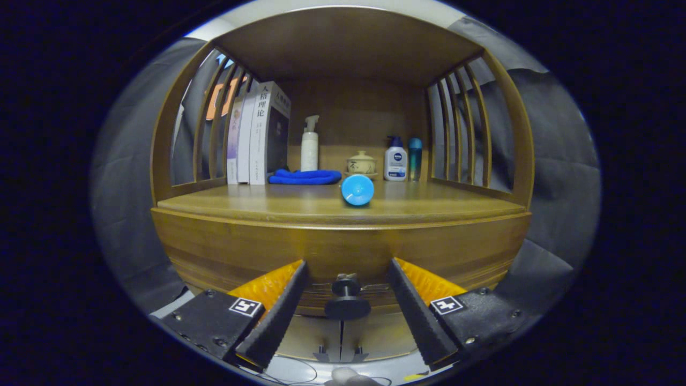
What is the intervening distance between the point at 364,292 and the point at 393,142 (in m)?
0.414

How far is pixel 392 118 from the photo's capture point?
17.40 inches

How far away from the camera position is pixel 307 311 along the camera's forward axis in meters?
0.150

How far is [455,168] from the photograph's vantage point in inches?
13.41

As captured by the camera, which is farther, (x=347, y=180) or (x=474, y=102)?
(x=474, y=102)

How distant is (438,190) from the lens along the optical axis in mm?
296

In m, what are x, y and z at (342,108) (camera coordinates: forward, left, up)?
(0.430, 0.016, 0.285)

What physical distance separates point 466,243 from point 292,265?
16.9 centimetres

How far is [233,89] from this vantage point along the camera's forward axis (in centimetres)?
25.0

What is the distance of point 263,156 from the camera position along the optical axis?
30.1 cm

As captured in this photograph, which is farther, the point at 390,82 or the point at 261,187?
the point at 390,82

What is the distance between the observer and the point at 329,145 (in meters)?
0.452

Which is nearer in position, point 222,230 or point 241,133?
point 222,230

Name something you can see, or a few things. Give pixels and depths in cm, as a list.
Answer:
- folded cloth (305, 177): 33.2 cm
- drawer knob (347, 303): 9.9 cm
- countertop (258, 205): 15.2 cm
- blue ball (357, 190): 16.1 cm
- counter (428, 203): 17.8 cm

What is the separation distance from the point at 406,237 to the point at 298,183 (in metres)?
0.243

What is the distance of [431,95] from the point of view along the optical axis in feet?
1.273

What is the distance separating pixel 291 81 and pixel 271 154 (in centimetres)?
30.7

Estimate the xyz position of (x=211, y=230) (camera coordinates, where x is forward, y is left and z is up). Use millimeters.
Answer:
(127, 134, -38)
